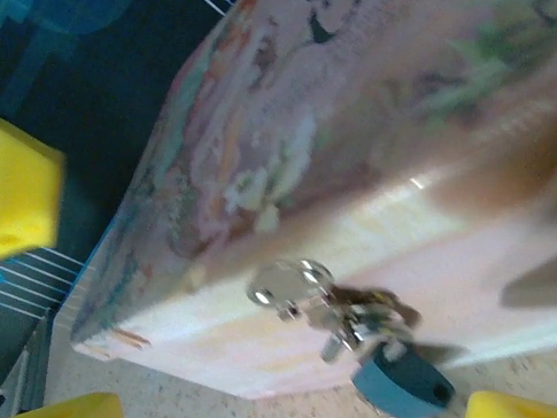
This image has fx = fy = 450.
Reading the objects left to right like words in a sentence, does the silver hasp come after or before the padlock?
Before

If the padlock had been mistakenly moved to exactly where the silver hasp is, which way would it need to go back in the image, left or right?
Right

